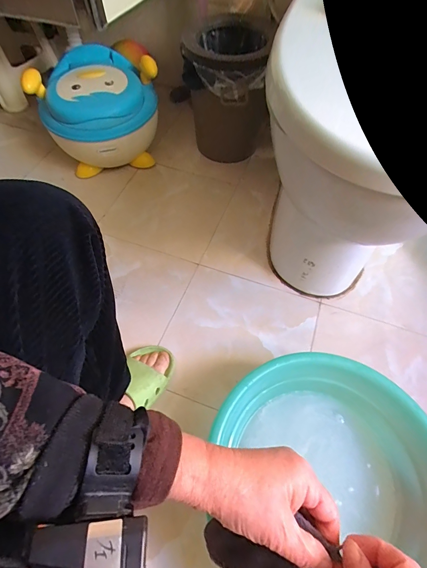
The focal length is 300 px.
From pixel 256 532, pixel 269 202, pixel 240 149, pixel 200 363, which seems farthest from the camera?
pixel 240 149

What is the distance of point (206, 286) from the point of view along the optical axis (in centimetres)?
70.3

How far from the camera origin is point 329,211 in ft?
1.58

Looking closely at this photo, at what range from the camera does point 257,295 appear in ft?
2.27

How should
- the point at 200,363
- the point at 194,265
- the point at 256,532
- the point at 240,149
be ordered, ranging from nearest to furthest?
1. the point at 256,532
2. the point at 200,363
3. the point at 194,265
4. the point at 240,149

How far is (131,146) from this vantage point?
87.1 centimetres

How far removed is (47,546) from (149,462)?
0.07m

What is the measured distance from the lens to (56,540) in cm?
18.4

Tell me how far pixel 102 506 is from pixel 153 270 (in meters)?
0.57

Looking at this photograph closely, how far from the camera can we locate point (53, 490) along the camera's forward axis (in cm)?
19.5

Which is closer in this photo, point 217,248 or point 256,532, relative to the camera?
point 256,532

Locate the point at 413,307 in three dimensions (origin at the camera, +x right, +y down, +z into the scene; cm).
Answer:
(44.9, 5.4, 68.3)

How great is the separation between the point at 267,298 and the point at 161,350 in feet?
0.85

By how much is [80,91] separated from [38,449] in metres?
0.92

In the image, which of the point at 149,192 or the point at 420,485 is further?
the point at 149,192

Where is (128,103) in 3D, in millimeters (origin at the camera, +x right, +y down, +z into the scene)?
(-223, -473, 796)

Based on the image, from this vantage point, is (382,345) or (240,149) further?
(240,149)

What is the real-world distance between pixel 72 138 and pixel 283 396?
78.9 cm

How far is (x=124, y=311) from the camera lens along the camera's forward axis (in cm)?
66.9

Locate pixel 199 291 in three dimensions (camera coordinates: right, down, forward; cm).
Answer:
(-3.2, 1.7, 69.4)

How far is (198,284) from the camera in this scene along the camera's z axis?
2.310ft

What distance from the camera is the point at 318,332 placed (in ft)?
2.13

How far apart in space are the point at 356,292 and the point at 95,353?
1.932 feet
